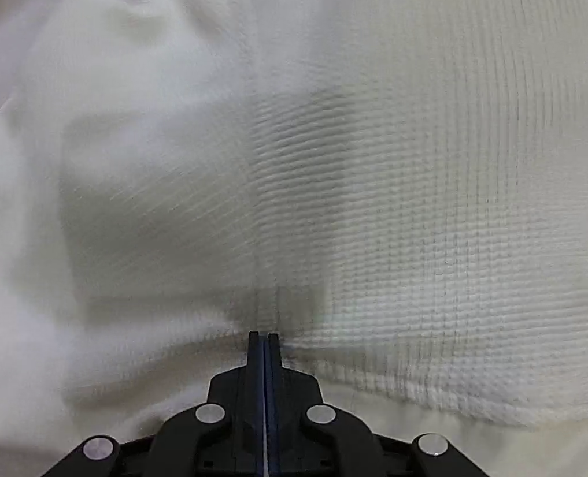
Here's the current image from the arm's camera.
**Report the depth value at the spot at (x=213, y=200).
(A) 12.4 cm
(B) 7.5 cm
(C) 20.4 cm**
A

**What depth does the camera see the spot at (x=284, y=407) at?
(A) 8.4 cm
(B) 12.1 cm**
A

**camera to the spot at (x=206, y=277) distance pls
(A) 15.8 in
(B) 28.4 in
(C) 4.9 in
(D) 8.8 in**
C

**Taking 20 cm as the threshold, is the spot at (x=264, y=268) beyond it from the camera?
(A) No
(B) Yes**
A

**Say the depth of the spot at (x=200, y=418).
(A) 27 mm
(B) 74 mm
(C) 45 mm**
B

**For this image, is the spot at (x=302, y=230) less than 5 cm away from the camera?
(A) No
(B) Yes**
A

